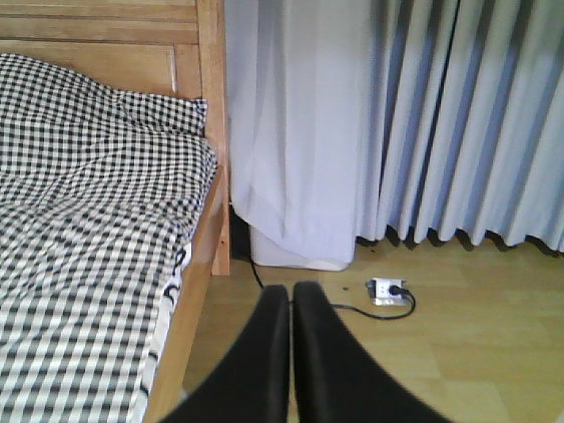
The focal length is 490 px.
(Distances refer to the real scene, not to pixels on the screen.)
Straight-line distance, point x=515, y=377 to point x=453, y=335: 0.19m.
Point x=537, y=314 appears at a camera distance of 1.53m.
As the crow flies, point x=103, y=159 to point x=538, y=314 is 1.32m.
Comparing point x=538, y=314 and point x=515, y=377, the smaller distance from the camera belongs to point x=515, y=377.
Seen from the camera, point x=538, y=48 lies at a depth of 1.46m.
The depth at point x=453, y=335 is 1.44m.
